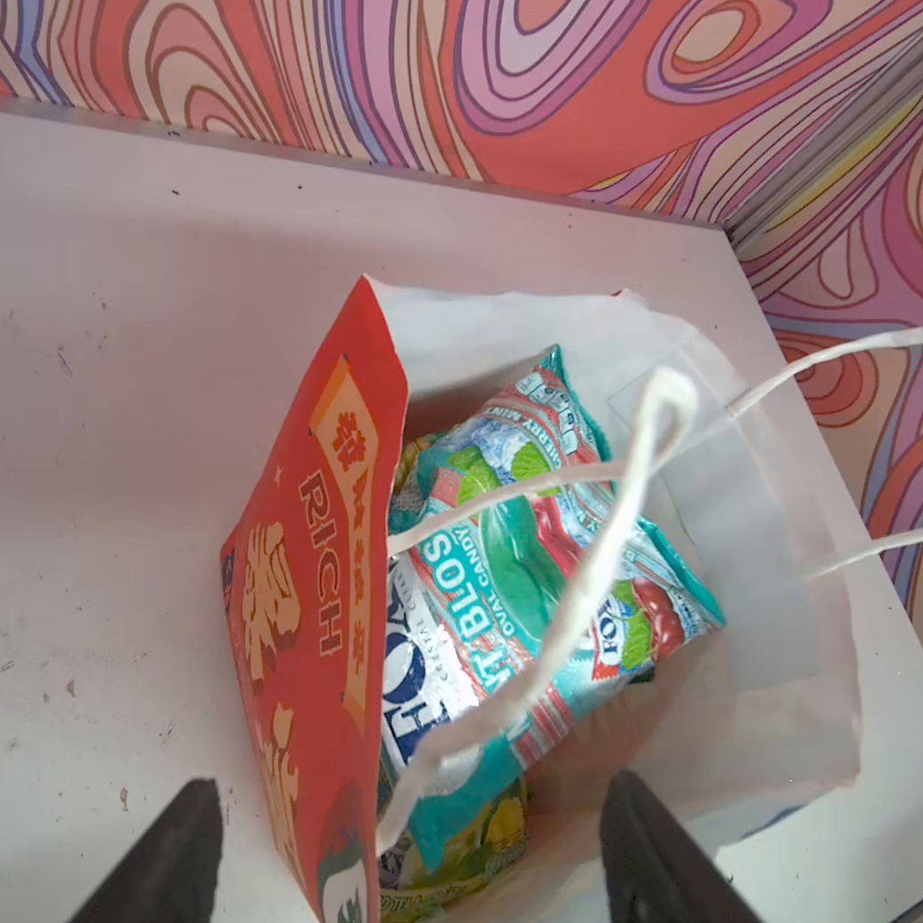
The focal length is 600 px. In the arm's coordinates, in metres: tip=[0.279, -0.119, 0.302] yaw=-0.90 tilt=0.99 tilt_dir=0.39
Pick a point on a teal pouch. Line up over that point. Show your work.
Teal pouch: at (523, 589)
Where the gripper would land: (197, 810)
Gap right in the picture ≈ 0.077 m
Gap up in the picture ≈ 0.064 m
Picture right, in the arm's axes = (cos(yaw), sin(yaw)) = (cos(-0.90), sin(-0.90)) = (0.622, -0.783)
Picture up, in the arm's axes = (-sin(yaw), cos(yaw)) = (0.783, 0.622)
Move = gap right × picture right + gap up × picture up = 0.077 × (0.622, -0.783) + 0.064 × (0.783, 0.622) = (0.098, -0.020) m
Goal = tip + move = (0.279, -0.119) + (0.098, -0.020) = (0.377, -0.139) m
Distance to move = √(0.098² + (-0.020)²) = 0.100 m
Already lined up (within 0.02 m)? 0.100 ≥ 0.02, so no
